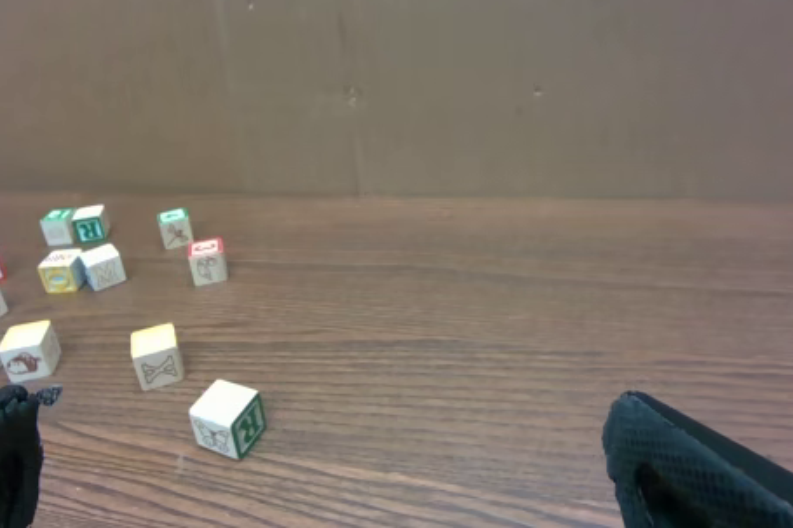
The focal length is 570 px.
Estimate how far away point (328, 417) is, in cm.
34.8
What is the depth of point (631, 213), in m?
0.55
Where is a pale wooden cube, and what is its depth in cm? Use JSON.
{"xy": [227, 412], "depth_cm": 31.9}
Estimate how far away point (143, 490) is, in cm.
31.2
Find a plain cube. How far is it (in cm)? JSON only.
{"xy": [30, 352], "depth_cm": 40.1}
